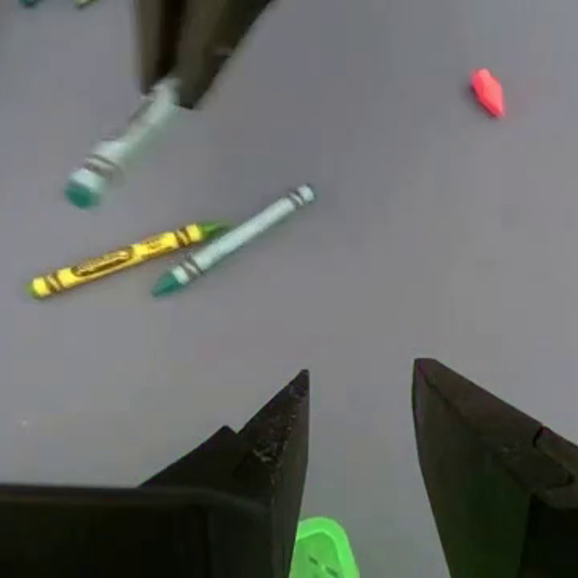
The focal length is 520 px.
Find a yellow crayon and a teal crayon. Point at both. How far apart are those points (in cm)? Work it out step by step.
Yellow crayon: at (169, 241), depth: about 24.0 cm
Teal crayon: at (201, 262), depth: about 24.3 cm
Gap in the image plane: about 1.7 cm
Depth gap = 24.3 - 24.0 = 0.3 cm
Distance = sqrt(gap in the image plane^2 + depth gap^2) = sqrt(1.7^2 + 0.3^2) = 1.7 cm
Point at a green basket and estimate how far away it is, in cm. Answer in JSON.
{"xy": [321, 554], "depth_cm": 17.6}
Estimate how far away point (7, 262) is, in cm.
23.7
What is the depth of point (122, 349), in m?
0.231
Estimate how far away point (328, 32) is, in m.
0.286
